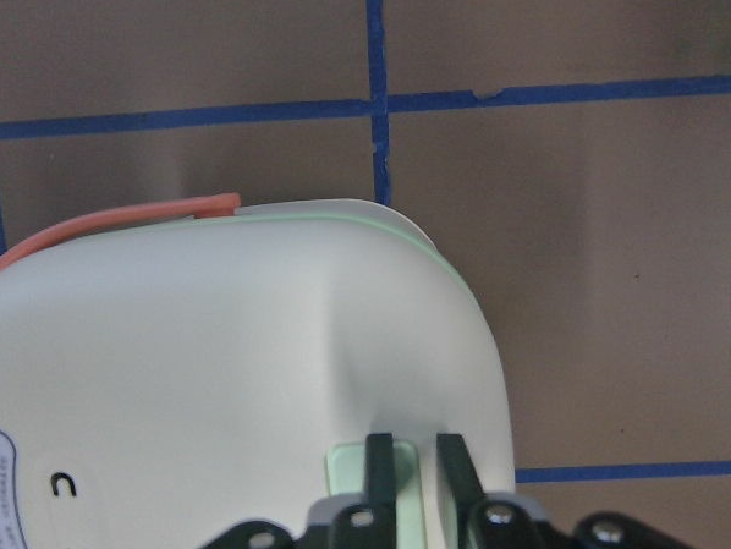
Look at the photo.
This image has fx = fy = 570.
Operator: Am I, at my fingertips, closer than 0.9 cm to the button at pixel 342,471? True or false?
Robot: False
